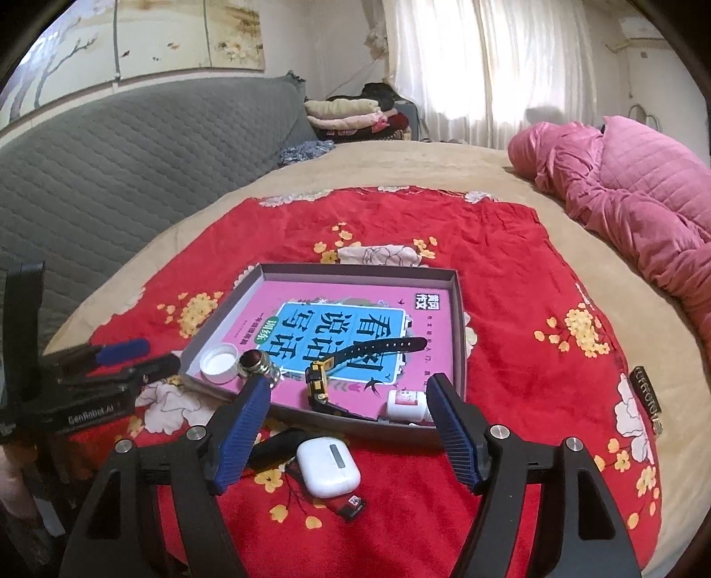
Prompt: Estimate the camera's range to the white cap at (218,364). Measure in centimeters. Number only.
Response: 28.7

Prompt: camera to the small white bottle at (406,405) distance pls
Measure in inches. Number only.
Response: 8.3

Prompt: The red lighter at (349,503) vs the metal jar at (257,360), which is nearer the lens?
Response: red lighter

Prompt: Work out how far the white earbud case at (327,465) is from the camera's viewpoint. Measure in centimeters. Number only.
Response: 19.0

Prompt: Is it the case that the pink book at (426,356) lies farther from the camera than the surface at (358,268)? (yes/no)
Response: no

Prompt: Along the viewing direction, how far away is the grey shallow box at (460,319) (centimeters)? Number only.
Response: 28.4

